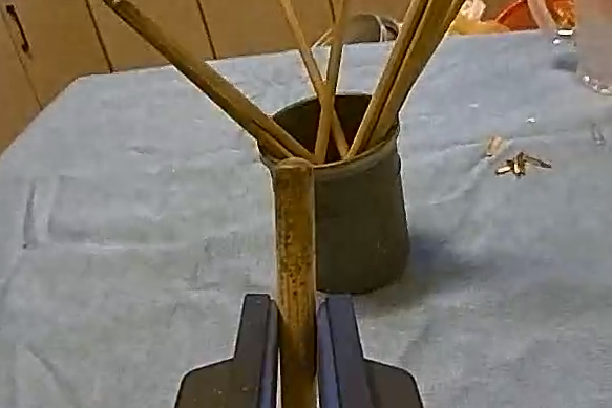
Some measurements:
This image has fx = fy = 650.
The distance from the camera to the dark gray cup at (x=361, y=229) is 359 mm.
